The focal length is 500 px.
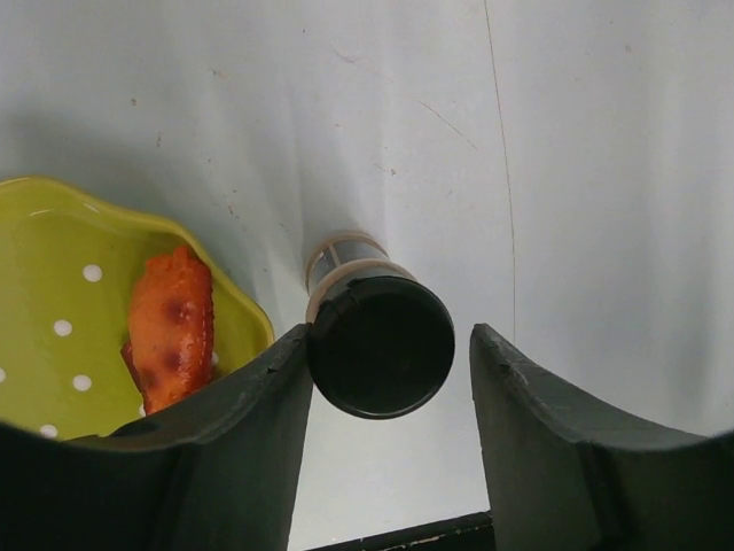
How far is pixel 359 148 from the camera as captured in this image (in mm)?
223

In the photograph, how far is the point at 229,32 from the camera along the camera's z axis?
0.679 ft

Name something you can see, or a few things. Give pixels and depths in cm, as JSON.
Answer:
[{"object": "black-capped spice jar", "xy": [380, 344], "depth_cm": 13.3}]

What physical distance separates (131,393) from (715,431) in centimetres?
32.2

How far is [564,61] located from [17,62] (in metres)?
0.231

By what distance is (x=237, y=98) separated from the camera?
0.213m

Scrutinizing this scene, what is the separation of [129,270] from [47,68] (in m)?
0.086

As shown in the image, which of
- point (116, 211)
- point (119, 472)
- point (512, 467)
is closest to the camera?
point (119, 472)

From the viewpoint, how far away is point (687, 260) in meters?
0.252

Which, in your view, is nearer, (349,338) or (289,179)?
(349,338)

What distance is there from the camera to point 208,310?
0.664 ft

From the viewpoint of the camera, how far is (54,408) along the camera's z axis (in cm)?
22.7

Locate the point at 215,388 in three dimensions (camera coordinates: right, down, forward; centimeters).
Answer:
(-3.0, 2.2, 9.9)

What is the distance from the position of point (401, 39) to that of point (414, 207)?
0.240 feet

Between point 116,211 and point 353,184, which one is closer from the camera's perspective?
point 116,211

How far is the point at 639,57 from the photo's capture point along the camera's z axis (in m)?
0.225

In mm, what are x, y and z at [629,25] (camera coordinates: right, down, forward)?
(122, -117, 221)

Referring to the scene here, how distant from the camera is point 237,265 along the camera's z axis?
229mm
